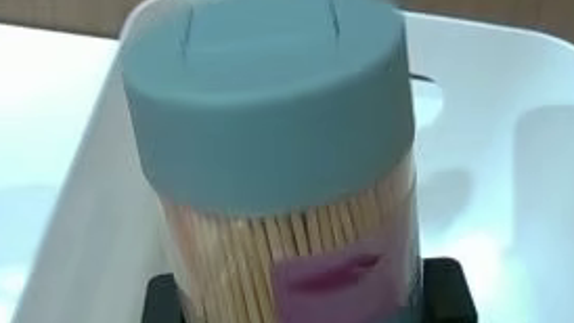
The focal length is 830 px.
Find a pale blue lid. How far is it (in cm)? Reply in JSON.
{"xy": [271, 95], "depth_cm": 11.0}
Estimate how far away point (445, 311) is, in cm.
14.3
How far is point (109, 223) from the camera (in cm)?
29.0
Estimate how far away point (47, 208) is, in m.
0.390
